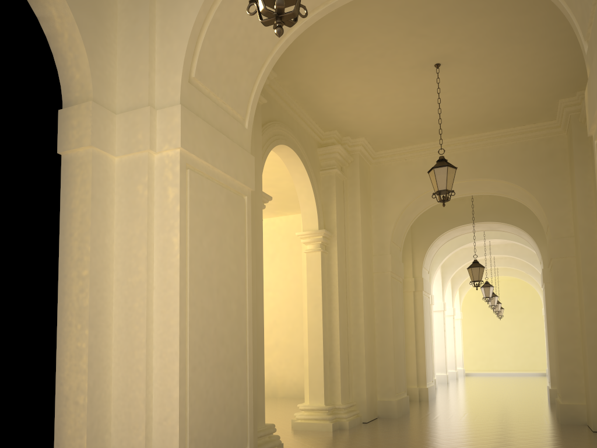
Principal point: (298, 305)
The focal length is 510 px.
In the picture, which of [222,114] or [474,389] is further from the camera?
[474,389]

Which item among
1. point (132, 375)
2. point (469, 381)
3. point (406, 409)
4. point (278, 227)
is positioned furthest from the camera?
point (469, 381)

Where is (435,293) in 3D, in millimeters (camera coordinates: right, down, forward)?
(6808, -587, 25426)

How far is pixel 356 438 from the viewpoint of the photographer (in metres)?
9.50

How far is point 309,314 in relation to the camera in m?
11.1

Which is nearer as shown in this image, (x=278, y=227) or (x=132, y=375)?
(x=132, y=375)

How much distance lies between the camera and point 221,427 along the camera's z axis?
17.3 feet

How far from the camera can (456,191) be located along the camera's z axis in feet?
42.4

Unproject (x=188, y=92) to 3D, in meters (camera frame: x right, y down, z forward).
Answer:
(-1.09, -2.10, 5.04)

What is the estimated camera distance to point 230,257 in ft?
18.5

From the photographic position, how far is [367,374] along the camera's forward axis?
11.8 metres

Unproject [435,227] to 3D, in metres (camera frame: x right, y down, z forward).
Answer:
(4.50, -2.56, 16.73)

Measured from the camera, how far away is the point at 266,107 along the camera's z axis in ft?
30.2

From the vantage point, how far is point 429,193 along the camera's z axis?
12761mm

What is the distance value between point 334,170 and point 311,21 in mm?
5551

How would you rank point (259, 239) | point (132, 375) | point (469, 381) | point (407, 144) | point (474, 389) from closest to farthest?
point (132, 375), point (259, 239), point (407, 144), point (474, 389), point (469, 381)

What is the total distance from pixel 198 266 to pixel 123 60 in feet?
7.26

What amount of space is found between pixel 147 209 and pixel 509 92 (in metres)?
8.21

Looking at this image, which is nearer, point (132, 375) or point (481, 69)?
point (132, 375)

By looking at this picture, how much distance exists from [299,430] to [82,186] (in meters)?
7.20

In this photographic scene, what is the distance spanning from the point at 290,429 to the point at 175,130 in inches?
291

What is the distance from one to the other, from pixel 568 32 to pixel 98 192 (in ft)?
25.3

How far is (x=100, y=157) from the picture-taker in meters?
4.89
